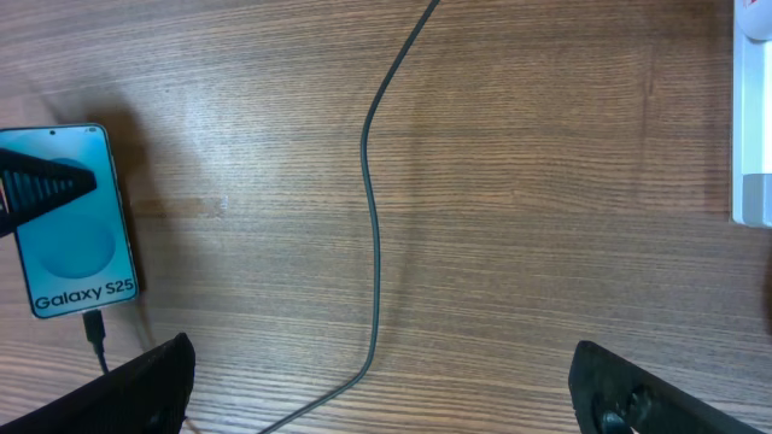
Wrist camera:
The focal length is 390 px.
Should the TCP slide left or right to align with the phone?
left
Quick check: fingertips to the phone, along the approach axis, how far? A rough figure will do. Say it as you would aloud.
one hundred eighty-two millimetres
